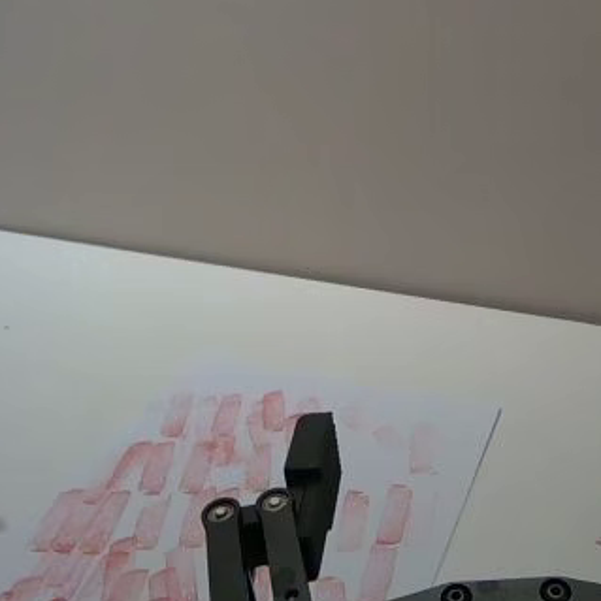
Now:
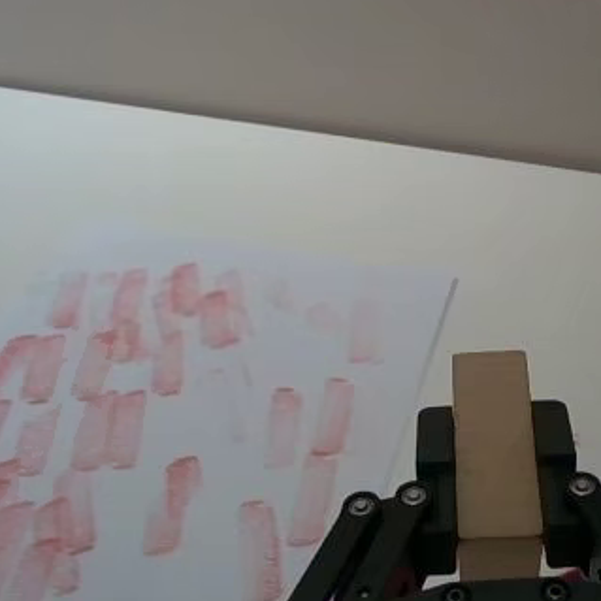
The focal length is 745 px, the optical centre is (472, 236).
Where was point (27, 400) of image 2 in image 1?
[143, 491]
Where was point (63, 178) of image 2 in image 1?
[174, 321]
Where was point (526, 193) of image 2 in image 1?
[560, 343]
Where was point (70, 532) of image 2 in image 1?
[178, 593]
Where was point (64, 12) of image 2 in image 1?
[187, 190]
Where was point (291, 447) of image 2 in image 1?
[359, 537]
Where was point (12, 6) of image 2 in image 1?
[145, 186]
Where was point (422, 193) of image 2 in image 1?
[472, 341]
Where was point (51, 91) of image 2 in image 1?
[165, 254]
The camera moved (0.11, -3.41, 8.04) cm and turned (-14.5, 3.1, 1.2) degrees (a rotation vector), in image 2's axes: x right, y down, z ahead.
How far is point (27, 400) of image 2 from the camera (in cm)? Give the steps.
In image 1: (143, 491)
Lens distortion: small
With the camera's turn undone = (143, 491) rotated by (14.5, -3.1, -1.2) degrees = (116, 304)
Parallax in y = 304 - 400 = -96 px
Pixels from centre = 304 - 236 = 68 px
Depth = (focal length · move down - pixels from centre · move ahead) / parallax = (745 · (-3.41) - 68 · 8.04) / (-96) = (-2540.45 - 546.72) / (-96) = -3087.17 / (-96) = 32.2 cm
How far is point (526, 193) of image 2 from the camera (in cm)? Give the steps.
In image 1: (560, 343)
Lens distortion: small
With the camera's turn undone = (560, 343) rotated by (14.5, -3.1, -1.2) degrees = (519, 152)
Parallax in y = 152 - 193 = -41 px
Pixels from centre = 152 - 236 = -84 px
Depth = (focal length · move down - pixels from centre · move ahead) / parallax = (745 · (-3.41) - (-84) · 8.04) / (-41) = (-2540.45 - (-675.36)) / (-41) = -1865.09 / (-41) = 45.5 cm
